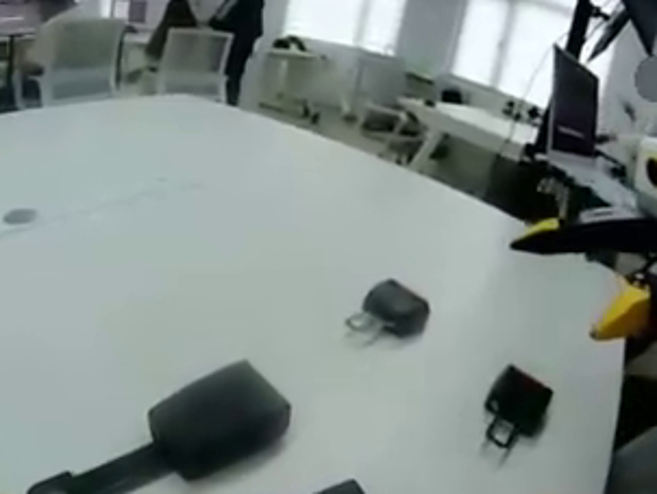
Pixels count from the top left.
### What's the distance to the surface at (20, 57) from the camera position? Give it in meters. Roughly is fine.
The surface at (20, 57) sits about 2.10 meters away.

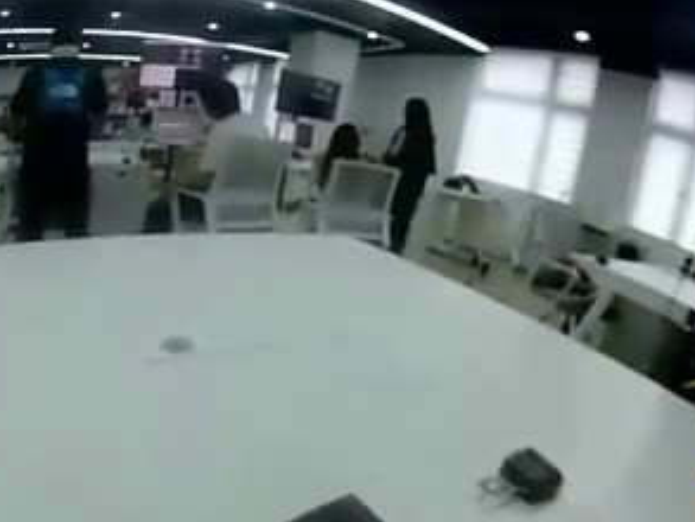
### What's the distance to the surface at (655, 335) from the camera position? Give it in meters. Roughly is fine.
The surface at (655, 335) sits about 2.31 meters away.

